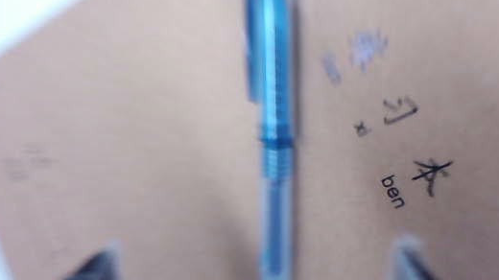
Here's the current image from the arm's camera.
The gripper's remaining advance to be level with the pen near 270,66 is 0.059 meters.
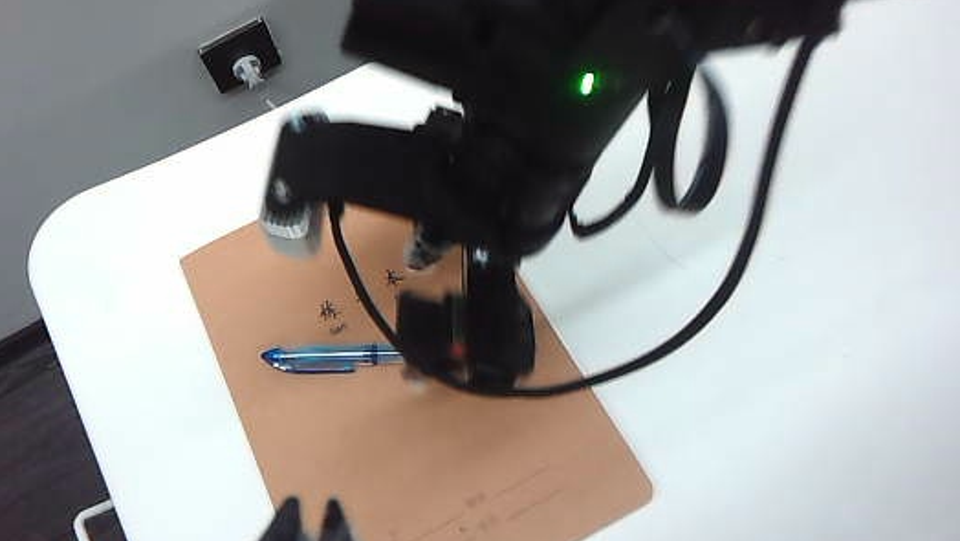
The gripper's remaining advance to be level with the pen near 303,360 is 0.304 meters.
